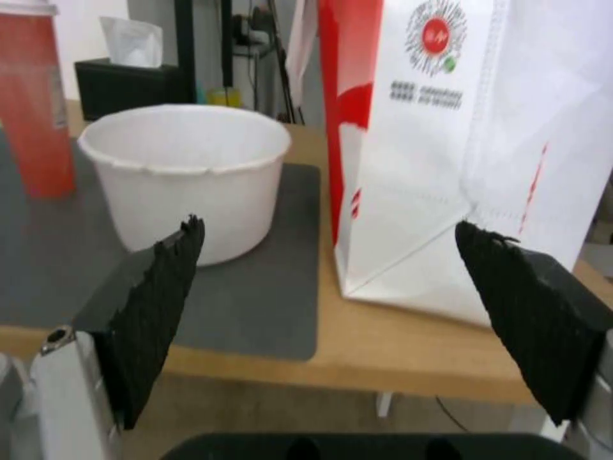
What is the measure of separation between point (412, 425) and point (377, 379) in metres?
1.030

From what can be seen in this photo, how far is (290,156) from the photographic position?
2.122 ft

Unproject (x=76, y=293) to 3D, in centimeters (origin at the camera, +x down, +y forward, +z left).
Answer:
(4.7, 30.2, 22.5)

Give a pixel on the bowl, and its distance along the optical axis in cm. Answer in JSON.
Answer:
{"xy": [185, 175], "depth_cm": 28.2}

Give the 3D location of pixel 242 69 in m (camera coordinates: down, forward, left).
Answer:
(-0.710, 1.825, 0.372)

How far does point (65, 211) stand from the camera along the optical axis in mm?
409

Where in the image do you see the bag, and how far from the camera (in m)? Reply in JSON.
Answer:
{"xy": [472, 147], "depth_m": 0.260}

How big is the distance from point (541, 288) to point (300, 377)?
0.731 feet

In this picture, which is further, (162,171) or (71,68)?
(71,68)

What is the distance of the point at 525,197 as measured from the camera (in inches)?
10.19

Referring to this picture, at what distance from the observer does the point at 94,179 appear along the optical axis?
486mm

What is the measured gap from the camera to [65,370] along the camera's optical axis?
0.204 ft

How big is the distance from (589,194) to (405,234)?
5.73 inches

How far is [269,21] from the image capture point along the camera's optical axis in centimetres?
247.6

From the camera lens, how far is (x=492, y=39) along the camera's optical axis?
24.1cm

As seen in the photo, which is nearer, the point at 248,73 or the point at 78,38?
the point at 78,38

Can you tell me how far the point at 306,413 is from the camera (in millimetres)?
1114

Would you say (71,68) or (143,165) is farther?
(71,68)

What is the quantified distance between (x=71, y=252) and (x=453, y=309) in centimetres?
41.3
